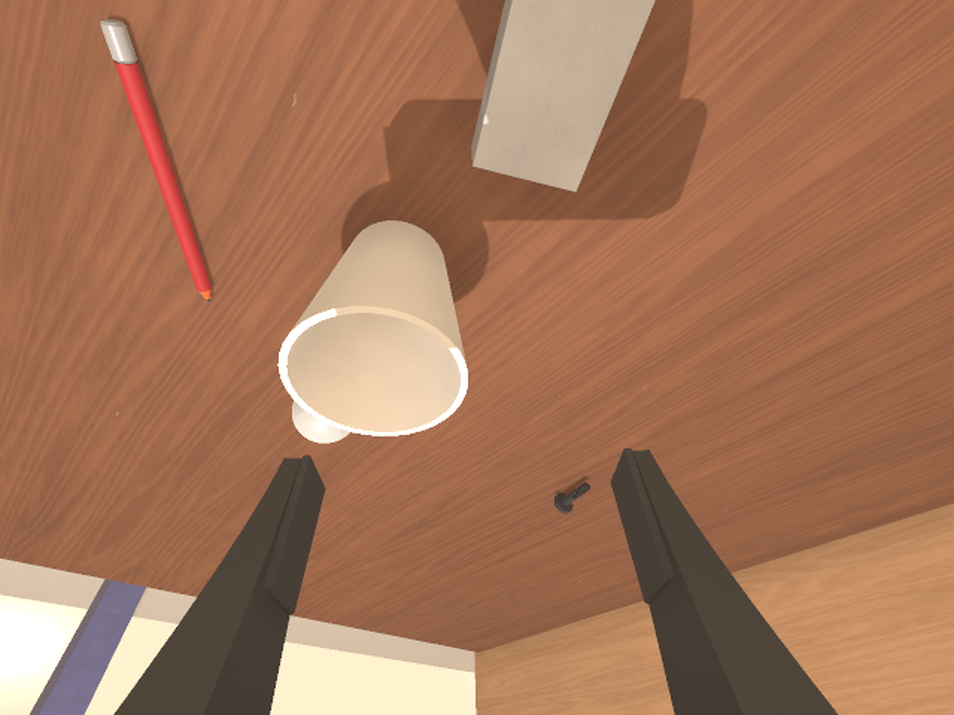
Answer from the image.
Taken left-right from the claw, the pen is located 13.3 cm left.
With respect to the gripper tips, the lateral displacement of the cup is 4.6 cm left.
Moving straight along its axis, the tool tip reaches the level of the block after 12.2 cm.
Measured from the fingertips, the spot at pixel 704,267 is 20.3 cm away.
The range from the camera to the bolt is 40.3 cm.
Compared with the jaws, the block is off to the right.
